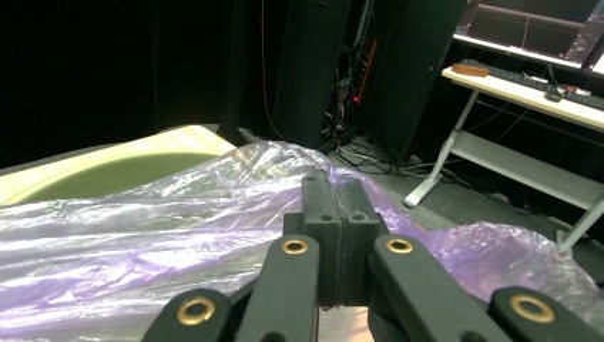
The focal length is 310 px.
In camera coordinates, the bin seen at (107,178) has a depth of 23 cm.
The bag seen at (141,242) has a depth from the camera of 16 cm.
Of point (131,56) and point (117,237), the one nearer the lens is point (117,237).
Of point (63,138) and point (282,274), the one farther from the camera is point (63,138).
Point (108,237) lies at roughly 16 cm from the camera.
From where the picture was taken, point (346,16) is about 145 cm away.
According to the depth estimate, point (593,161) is 160 cm from the camera.
